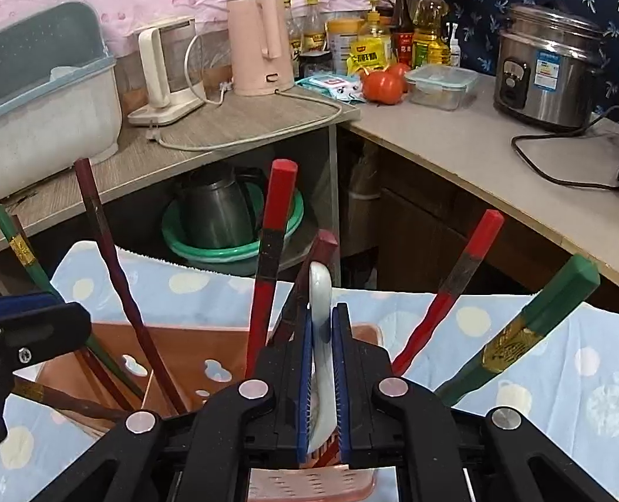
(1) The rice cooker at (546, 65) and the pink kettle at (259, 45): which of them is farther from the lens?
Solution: The pink kettle.
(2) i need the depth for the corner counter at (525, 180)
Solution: Roughly 48.2 centimeters.
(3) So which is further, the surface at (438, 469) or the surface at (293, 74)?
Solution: The surface at (293, 74).
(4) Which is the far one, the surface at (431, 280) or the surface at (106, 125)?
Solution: The surface at (431, 280).
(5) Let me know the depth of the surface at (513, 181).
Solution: Roughly 48.3 centimeters.
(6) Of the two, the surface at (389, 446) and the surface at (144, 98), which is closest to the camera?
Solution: The surface at (389, 446).
